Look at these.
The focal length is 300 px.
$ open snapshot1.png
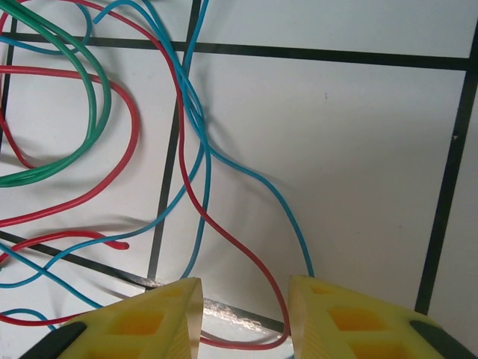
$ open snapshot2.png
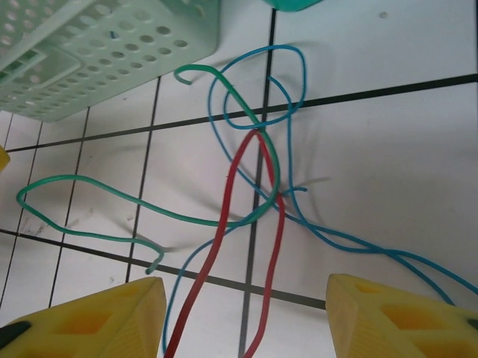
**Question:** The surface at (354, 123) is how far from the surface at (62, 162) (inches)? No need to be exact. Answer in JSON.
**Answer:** {"result_in": 11}

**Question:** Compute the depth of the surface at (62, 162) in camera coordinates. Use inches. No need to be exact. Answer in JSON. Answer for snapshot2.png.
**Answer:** {"result_in": 12}

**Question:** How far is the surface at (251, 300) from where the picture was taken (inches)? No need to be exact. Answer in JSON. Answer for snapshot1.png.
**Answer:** {"result_in": 4}

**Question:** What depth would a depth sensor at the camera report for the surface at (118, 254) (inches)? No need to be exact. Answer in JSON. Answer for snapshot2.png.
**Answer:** {"result_in": 9}

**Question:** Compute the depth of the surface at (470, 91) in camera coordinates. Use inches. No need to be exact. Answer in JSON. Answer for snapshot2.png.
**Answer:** {"result_in": 5}

